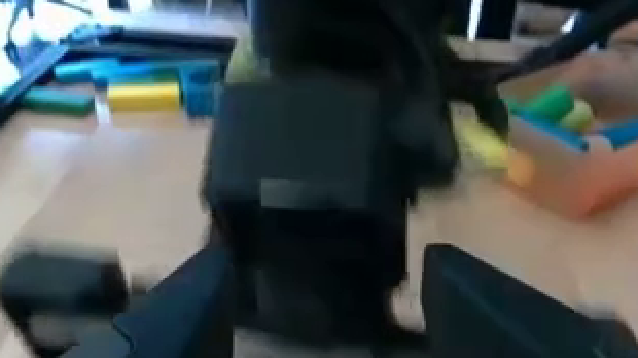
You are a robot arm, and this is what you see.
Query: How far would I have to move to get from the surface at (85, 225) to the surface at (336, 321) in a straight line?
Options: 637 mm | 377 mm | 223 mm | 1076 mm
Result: 377 mm
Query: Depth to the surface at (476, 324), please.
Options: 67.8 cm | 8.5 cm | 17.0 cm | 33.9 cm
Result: 8.5 cm
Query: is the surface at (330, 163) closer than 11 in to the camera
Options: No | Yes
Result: Yes
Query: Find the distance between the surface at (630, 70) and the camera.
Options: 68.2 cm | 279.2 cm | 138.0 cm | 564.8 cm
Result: 68.2 cm
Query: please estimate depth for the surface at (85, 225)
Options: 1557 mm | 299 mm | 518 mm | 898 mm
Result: 518 mm
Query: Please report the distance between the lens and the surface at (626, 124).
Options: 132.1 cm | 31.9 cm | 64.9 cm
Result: 64.9 cm
